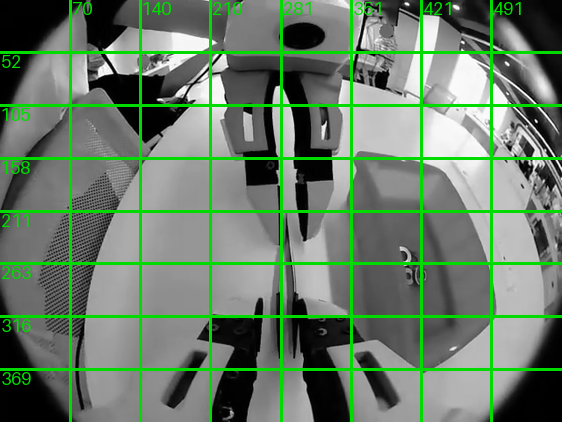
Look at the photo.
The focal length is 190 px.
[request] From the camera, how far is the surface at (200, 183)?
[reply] 7.3 in
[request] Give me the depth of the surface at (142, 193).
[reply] 6.9 in
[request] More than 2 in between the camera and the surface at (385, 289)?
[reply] yes
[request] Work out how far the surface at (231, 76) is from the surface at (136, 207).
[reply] 6.7 in
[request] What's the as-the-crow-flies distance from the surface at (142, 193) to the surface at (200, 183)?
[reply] 3.1 in
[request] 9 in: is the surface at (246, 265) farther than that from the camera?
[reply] no
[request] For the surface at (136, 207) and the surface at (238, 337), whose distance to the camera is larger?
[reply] the surface at (136, 207)
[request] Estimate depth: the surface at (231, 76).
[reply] 3.7 in
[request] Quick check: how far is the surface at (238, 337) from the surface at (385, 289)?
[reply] 3.6 in
